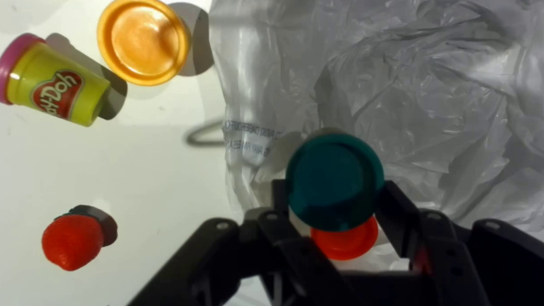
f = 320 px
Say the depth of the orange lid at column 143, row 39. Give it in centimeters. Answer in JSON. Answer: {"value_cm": 19.2}
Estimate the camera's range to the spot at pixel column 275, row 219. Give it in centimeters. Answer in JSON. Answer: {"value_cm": 12.3}
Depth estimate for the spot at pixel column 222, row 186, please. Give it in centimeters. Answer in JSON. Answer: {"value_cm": 29.1}
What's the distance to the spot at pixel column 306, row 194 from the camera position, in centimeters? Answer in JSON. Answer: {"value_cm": 16.2}
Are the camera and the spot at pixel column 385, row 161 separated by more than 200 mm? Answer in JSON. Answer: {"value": true}
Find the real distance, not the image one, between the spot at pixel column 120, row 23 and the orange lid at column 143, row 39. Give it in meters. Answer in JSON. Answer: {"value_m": 0.014}
